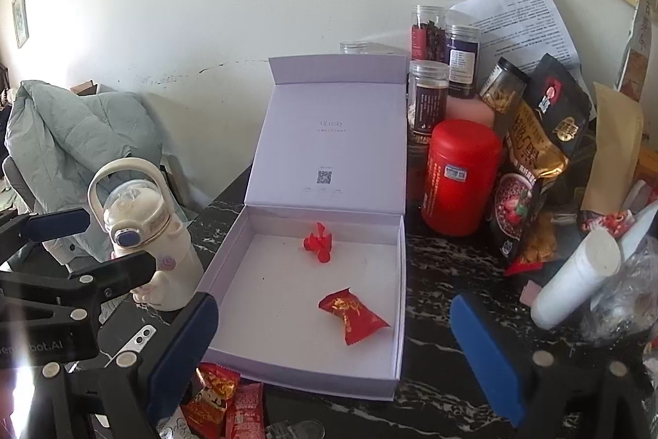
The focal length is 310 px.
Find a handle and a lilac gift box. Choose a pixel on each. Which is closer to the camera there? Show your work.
Handle: at (142, 166), depth: about 26.6 cm
Lilac gift box: at (329, 161), depth: about 43.2 cm
Comparison: 26.6 < 43.2
Answer: handle
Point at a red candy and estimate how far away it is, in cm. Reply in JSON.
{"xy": [362, 323], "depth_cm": 30.7}
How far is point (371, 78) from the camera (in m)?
0.468
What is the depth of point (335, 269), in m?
0.400
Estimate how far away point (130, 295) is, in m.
0.366
